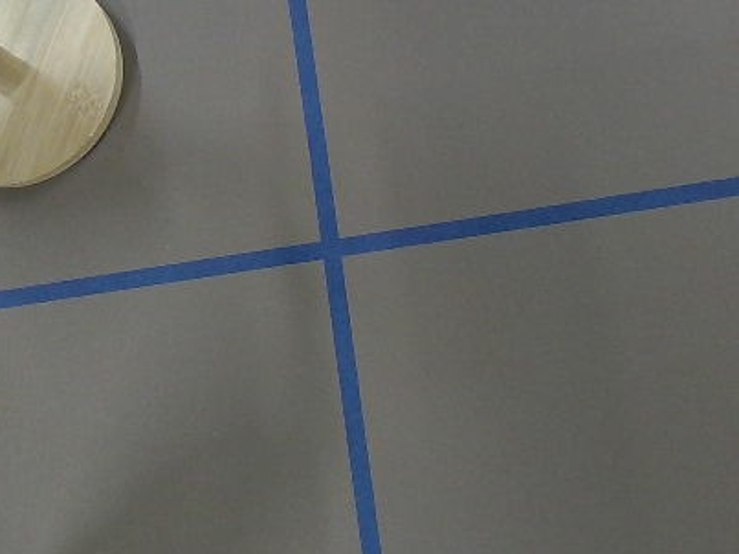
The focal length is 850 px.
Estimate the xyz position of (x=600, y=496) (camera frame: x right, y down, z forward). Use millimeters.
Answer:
(117, 111, 435)

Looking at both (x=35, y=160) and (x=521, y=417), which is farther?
(x=35, y=160)

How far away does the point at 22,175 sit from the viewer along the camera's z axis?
0.472 meters

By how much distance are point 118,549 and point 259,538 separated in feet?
0.249

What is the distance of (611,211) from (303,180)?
166mm

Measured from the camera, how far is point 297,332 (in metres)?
0.459

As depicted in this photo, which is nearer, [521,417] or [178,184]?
[521,417]

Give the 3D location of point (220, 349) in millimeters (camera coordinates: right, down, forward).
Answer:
(-80, 39, 463)

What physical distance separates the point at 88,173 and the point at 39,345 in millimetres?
99

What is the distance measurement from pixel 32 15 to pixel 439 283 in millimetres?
272

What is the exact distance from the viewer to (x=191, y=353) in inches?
18.29

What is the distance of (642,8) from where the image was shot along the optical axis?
453 mm

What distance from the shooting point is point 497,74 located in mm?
459

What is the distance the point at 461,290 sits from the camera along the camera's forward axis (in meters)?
0.452

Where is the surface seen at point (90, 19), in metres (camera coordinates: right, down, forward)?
(-0.155, -0.143, 0.473)

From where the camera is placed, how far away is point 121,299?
0.471 metres

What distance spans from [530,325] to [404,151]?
0.115 meters

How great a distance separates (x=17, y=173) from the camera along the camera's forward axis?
47.2 cm

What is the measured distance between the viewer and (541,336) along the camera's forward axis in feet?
1.460

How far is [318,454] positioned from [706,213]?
9.41 inches
